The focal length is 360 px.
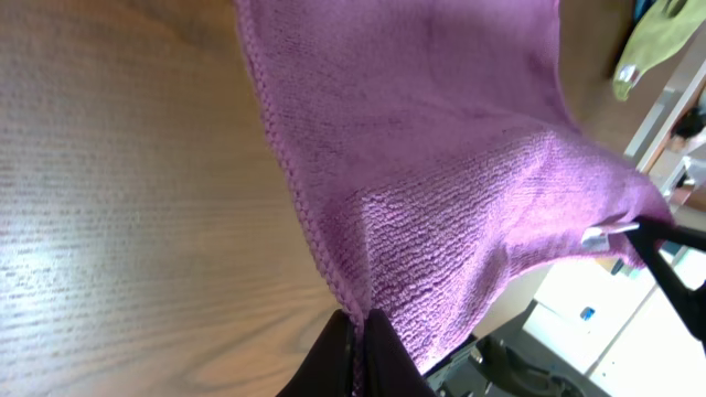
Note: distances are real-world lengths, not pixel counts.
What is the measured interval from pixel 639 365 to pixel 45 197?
3.956 meters

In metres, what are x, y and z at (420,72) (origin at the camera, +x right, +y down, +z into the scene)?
(0.040, -0.078, 0.221)

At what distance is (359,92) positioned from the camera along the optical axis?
0.189 meters

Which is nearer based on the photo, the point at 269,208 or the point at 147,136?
the point at 147,136

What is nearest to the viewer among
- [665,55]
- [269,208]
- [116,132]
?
[116,132]

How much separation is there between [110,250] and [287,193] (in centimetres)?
9.8

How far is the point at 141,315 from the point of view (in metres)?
0.201

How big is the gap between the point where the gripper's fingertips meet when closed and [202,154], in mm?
125

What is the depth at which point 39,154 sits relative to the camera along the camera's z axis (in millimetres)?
136

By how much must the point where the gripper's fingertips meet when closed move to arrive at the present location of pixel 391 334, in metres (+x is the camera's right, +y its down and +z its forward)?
(0.008, -0.005, -0.019)

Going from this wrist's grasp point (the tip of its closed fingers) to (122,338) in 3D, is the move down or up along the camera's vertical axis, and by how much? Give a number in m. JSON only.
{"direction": "down", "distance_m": 0.045}

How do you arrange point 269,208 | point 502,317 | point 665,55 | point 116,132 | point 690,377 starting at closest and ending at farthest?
point 116,132
point 269,208
point 665,55
point 502,317
point 690,377

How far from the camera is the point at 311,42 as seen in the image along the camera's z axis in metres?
0.171

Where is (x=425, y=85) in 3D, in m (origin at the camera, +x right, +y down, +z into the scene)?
(0.043, -0.070, 0.220)

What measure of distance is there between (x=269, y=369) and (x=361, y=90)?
10.03 inches

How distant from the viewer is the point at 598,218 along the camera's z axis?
23.0 cm

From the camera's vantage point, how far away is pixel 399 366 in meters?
0.063

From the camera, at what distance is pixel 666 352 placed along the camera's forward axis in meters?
2.848

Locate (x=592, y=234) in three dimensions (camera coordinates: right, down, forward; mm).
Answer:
(158, 24, 237)

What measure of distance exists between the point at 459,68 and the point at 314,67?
0.118 metres

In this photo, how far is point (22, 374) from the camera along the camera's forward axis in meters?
0.174

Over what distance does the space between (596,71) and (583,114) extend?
0.068 metres

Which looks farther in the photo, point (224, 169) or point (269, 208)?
point (269, 208)

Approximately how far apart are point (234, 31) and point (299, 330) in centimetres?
24.4

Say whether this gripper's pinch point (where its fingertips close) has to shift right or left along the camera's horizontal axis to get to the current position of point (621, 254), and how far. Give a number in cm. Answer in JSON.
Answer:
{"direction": "right", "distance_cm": 18.9}

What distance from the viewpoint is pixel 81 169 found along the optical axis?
14.7 cm

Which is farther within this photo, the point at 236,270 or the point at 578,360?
the point at 578,360
